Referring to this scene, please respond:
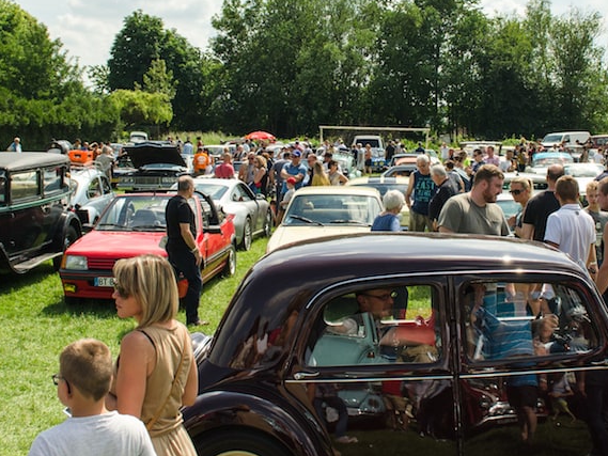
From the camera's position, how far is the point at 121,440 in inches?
104

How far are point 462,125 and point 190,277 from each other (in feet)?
199

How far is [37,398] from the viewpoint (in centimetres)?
683

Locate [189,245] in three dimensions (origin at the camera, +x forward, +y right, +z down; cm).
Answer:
(884, -139, 21)

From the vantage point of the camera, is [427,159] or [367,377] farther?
[427,159]

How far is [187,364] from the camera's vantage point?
331 cm

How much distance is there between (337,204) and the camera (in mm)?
11502

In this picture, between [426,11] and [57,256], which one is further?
[426,11]

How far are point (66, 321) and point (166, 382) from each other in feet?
22.6

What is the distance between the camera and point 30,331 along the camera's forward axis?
9.15 meters

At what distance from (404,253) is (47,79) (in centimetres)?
4617

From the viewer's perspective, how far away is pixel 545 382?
4008 millimetres

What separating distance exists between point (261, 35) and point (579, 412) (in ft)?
227

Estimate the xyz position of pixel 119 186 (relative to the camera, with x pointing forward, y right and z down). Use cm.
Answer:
(1965, -499, -113)

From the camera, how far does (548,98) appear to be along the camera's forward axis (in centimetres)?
6471

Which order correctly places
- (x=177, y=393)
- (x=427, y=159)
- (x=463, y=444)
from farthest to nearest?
(x=427, y=159)
(x=463, y=444)
(x=177, y=393)

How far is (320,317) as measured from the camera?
4.07 metres

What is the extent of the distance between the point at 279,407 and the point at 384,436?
23.2 inches

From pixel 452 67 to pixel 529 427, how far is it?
62319 millimetres

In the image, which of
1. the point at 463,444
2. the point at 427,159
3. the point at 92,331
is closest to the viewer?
the point at 463,444

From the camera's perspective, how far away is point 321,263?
4.20 m

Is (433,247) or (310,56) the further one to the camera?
(310,56)

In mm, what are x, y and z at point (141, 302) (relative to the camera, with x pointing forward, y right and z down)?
(3114, -694, 319)
